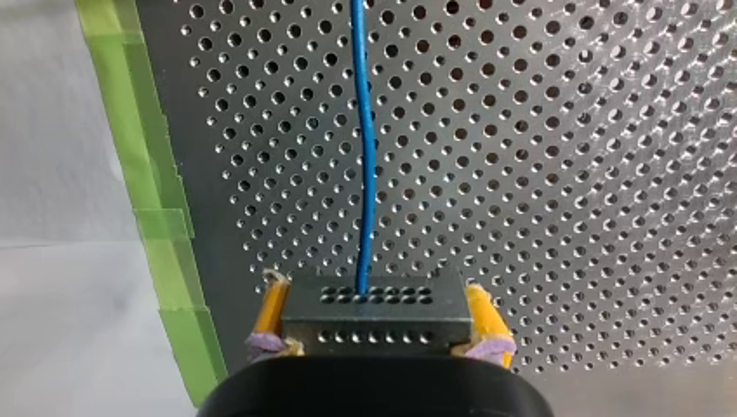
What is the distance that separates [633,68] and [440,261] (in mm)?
186

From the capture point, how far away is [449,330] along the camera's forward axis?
0.112 meters

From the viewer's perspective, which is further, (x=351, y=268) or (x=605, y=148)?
(x=351, y=268)

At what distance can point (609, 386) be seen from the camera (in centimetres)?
44.4

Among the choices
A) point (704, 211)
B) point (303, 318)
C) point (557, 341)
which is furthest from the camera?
point (557, 341)

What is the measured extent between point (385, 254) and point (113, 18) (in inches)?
9.68

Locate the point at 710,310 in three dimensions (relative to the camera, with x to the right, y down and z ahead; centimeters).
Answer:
(26.2, 6.7, 40.6)

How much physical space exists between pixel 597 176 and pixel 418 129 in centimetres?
12.8

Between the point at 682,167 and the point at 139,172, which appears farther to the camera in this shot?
the point at 139,172

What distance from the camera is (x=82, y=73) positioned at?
36.2cm

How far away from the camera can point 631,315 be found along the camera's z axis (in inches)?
16.29

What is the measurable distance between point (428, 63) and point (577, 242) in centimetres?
17.2

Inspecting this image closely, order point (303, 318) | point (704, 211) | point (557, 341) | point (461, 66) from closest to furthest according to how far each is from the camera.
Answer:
point (303, 318)
point (461, 66)
point (704, 211)
point (557, 341)

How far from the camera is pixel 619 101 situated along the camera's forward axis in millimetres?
341

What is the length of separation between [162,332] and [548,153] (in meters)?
0.348

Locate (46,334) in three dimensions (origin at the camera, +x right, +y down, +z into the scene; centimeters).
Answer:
(-29.3, 10.1, 47.4)

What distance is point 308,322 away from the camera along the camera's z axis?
0.112 metres

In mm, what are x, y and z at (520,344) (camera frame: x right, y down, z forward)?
(123, 100, 431)

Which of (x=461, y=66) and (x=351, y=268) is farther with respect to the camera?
(x=351, y=268)

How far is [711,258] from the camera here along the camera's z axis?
1.262 feet

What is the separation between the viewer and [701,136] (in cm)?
34.7

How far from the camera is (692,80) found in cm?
33.3

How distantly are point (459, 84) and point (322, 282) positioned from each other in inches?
9.97
